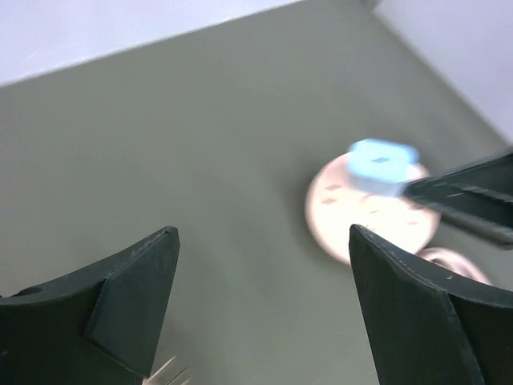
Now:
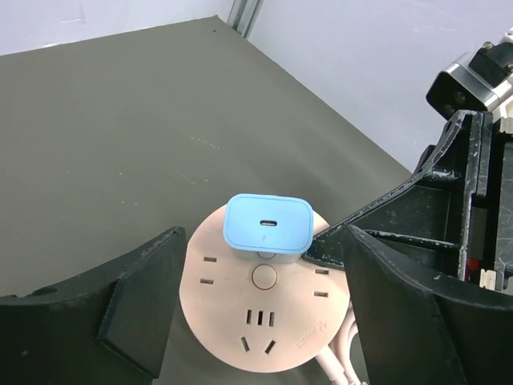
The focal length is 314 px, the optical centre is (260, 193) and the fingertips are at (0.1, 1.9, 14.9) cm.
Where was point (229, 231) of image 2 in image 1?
[353, 163]
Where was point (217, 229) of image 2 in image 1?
[341, 166]
